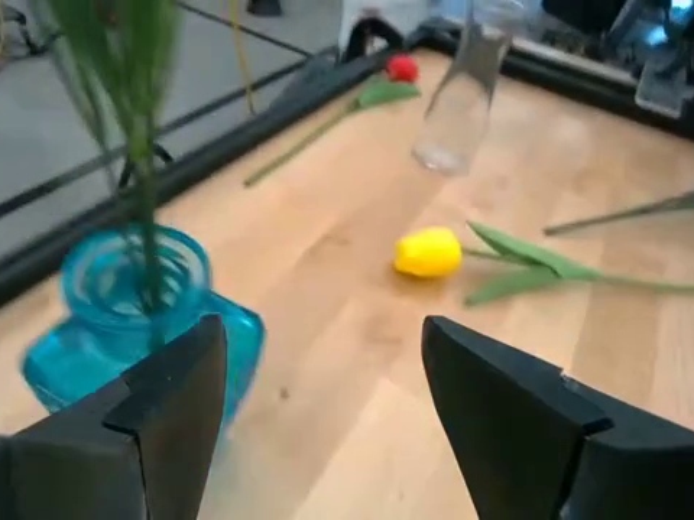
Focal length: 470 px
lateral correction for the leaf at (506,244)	Right
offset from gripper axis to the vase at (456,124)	14.4 centimeters right / 3.1 centimeters up
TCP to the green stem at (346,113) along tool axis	43.6 centimeters
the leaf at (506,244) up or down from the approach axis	Down
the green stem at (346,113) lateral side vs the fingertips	Right
